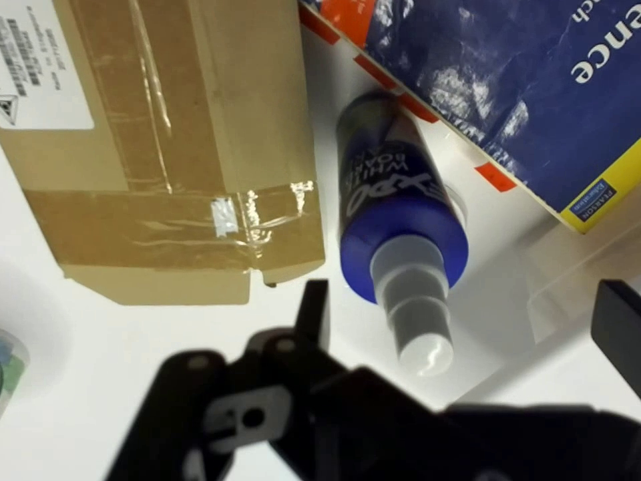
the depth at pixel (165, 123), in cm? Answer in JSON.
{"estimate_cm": 24.2}

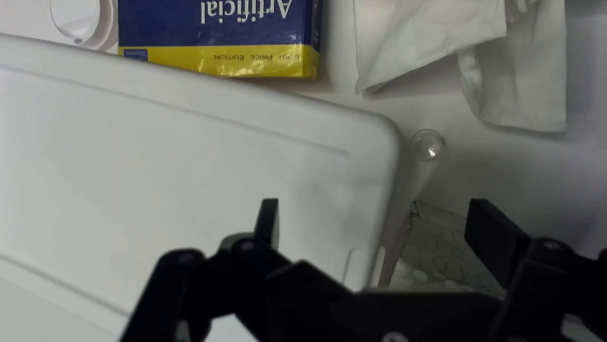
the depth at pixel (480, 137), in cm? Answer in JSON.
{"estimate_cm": 27.2}

